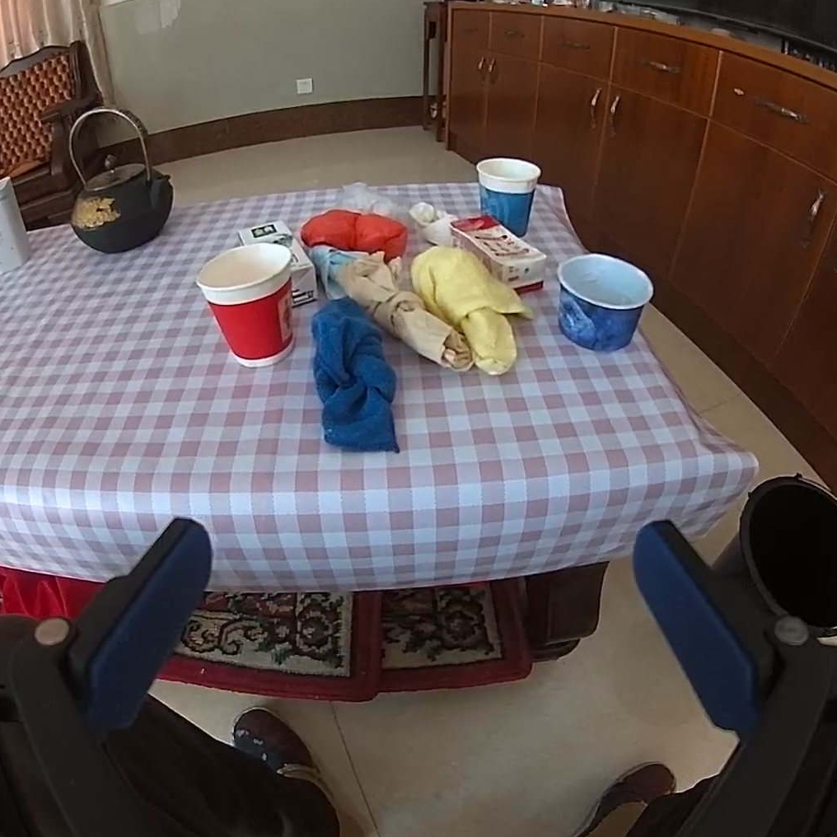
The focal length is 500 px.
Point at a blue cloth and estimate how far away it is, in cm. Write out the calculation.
Pixel: (356, 380)
Edges: (315, 377), (394, 373)
Apparent size = sqrt((394 - 315)**2 + (377 - 373)**2) = 79 px
True size ~ 5.6 cm
Distance = focal length * true size / apparent size = 500 * 5.6 / 79 = 35.4 cm
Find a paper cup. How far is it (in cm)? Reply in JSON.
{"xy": [246, 283], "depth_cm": 33.6}
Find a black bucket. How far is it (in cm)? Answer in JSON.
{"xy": [800, 551], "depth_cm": 57.1}
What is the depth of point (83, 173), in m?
1.835
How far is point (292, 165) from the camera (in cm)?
217.8
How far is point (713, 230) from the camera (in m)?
1.000
